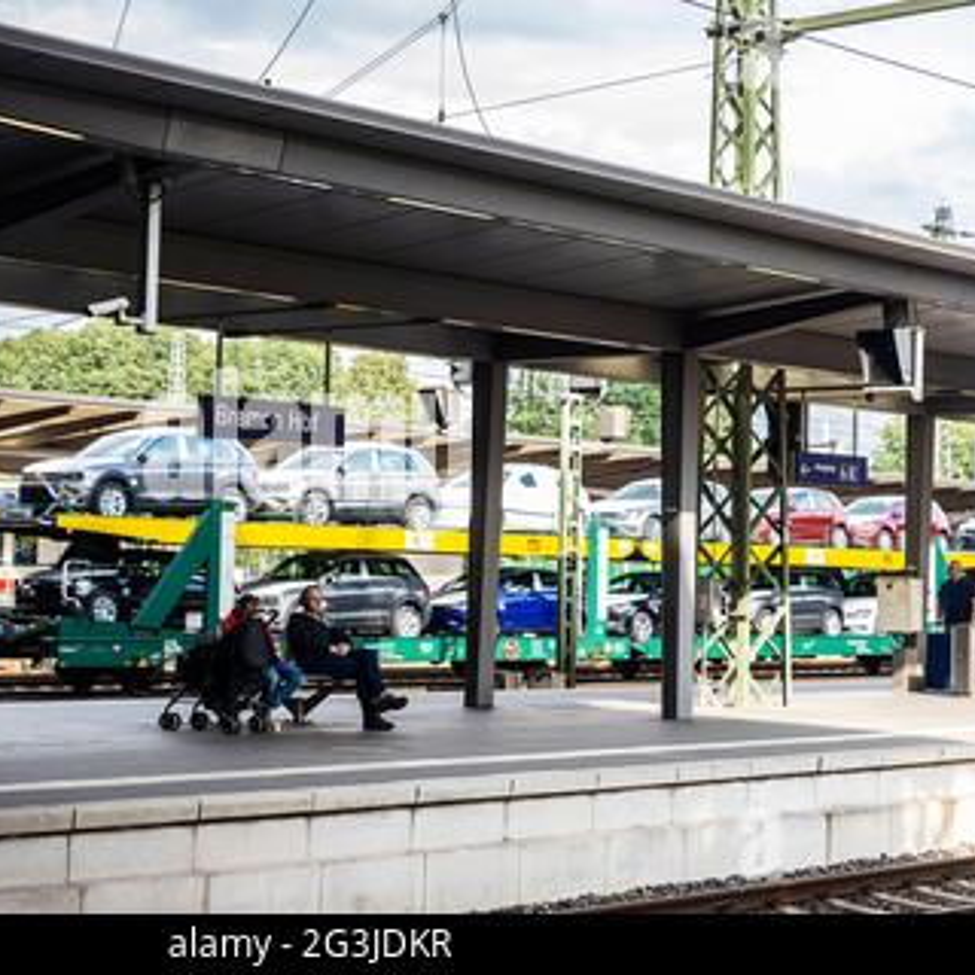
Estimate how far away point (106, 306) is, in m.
12.48
